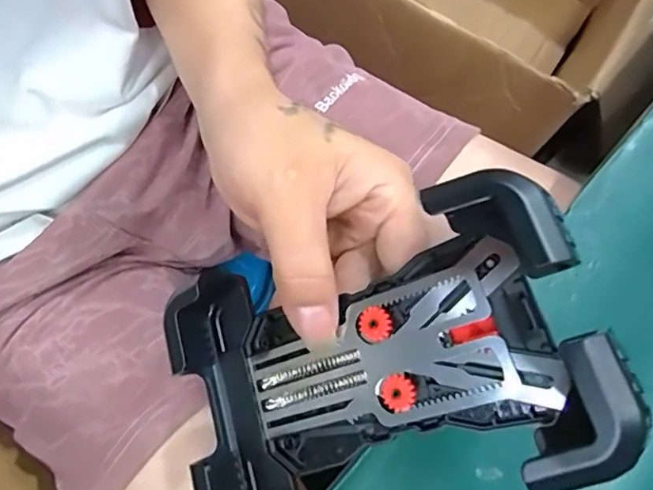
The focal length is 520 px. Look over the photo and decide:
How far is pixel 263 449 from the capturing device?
20.7cm

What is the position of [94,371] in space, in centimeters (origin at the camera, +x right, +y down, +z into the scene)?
(-14.8, 7.9, 33.0)

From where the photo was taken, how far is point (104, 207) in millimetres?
337

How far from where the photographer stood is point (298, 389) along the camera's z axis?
0.20 meters

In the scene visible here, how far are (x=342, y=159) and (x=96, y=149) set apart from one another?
0.645 feet

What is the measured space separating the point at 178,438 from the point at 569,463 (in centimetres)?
24.0

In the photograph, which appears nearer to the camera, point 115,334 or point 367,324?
point 367,324

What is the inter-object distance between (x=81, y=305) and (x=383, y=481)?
0.774 ft

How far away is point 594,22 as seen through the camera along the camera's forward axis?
33.89 inches

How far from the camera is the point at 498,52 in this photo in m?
0.49

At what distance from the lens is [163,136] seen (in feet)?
1.13

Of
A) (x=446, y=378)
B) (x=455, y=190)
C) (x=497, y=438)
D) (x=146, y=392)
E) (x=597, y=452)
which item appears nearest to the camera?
(x=597, y=452)

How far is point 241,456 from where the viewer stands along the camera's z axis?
21.0cm

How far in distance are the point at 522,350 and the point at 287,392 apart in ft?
0.29

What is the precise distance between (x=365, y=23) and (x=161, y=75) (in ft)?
0.94

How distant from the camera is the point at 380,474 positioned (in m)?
0.23

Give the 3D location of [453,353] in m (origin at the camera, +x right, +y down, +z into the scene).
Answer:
(0.041, 0.035, 0.179)

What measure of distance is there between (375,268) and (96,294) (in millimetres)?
240

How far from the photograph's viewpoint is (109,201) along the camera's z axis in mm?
337

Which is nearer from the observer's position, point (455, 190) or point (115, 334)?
point (455, 190)

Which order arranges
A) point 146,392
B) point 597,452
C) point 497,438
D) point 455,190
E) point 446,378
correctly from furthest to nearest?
point 146,392 → point 497,438 → point 446,378 → point 455,190 → point 597,452

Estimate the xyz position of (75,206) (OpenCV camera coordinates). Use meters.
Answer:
(-0.163, -0.026, 0.328)
